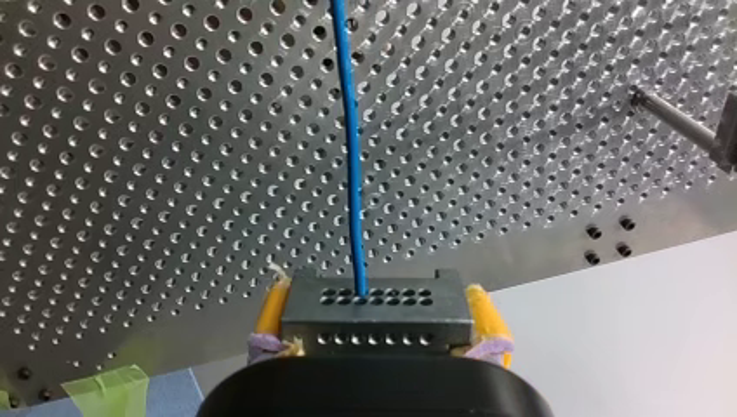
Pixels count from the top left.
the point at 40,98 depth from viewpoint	0.321m
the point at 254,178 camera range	0.374m
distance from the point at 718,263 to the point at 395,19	0.600m
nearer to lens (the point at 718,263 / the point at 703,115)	the point at 703,115
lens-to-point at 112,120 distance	0.337m
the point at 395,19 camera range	0.327m
